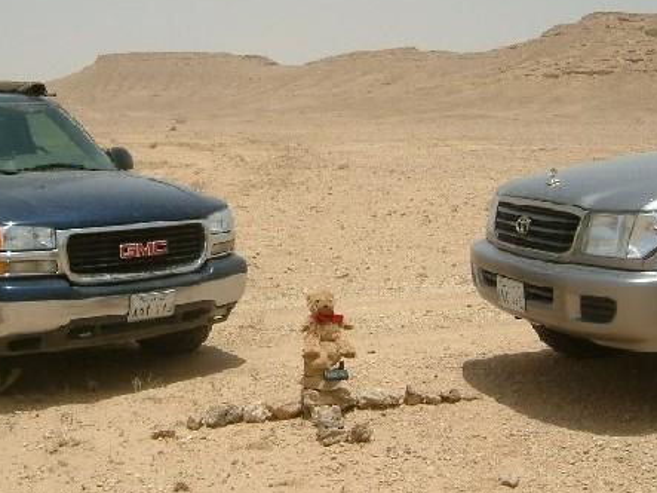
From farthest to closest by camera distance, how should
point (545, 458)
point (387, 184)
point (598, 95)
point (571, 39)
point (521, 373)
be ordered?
point (571, 39)
point (598, 95)
point (387, 184)
point (521, 373)
point (545, 458)

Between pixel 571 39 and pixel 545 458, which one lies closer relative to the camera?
pixel 545 458

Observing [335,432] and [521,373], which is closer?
[335,432]

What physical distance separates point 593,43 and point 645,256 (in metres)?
62.8

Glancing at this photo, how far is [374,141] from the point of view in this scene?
94.8 ft

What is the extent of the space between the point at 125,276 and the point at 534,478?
263 cm

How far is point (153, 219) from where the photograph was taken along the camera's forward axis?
21.4 feet

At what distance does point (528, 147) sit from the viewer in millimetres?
26713

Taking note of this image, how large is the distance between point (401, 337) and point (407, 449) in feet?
8.23

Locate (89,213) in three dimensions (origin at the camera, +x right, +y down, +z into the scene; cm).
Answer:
(-132, -19, 627)

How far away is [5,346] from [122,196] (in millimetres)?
1142

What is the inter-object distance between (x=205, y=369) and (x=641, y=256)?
2.96m

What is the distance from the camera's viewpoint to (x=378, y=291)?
32.0 ft

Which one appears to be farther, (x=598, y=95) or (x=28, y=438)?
(x=598, y=95)

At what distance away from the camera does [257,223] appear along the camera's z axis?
43.0ft

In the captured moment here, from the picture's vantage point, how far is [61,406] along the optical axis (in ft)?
20.8

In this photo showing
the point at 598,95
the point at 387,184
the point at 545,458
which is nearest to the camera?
the point at 545,458

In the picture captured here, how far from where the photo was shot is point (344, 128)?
129 feet

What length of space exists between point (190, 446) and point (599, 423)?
203 cm

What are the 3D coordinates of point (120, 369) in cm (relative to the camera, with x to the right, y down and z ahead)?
(-133, 78, 722)

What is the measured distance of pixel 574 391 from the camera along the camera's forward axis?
6.30m

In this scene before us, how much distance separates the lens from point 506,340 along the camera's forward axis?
25.0 ft

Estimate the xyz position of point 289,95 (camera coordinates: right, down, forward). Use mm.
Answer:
(-2435, -9491, 71637)
